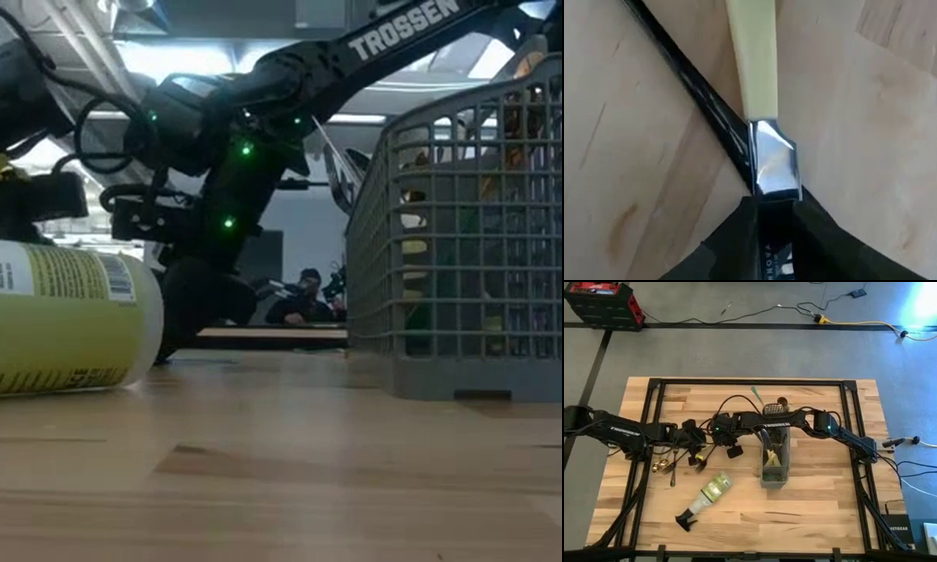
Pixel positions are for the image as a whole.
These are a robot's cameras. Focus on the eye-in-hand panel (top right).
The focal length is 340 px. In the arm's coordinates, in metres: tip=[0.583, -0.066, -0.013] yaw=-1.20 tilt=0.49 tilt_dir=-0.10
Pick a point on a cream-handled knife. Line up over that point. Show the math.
Cream-handled knife: pixel (754, 61)
Where the gripper would land: (775, 216)
Error right in the image ≈ -0.013 m
Error up in the image ≈ 0.044 m
Image right, in the arm's axes = (cos(yaw), sin(yaw)) = (cos(-1.20), sin(-1.20)) = (0.362, -0.932)
Image up, in the arm's axes = (-sin(yaw), cos(yaw)) = (0.932, 0.362)
Move = error right * image right + error up * image up = -0.013 * (0.362, -0.932) + 0.044 * (0.932, 0.362) = (0.036, 0.028) m
Goal = tip + move = (0.583, -0.066) + (0.036, 0.028) = (0.619, -0.038) m
Length of the move = sqrt(0.036^2 + 0.028^2) = 0.046 m
Lined up before the move (within 0.02 m)? 0.046 >= 0.02, so no
